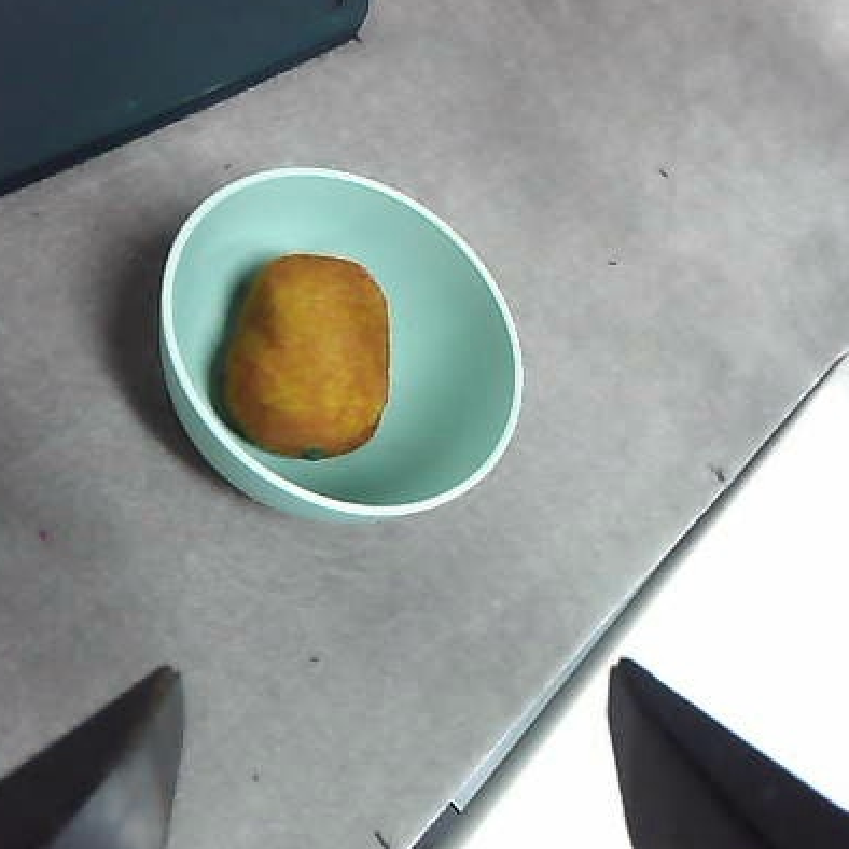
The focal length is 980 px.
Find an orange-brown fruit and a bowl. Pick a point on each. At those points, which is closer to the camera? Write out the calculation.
Orange-brown fruit: at (309, 345), depth ≈ 30.5 cm
Bowl: at (449, 423), depth ≈ 34.0 cm
Depths: 30.5 < 34.0
Answer: orange-brown fruit
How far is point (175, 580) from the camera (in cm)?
30.7
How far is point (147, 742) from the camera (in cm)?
10.5
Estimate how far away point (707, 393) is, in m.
0.441
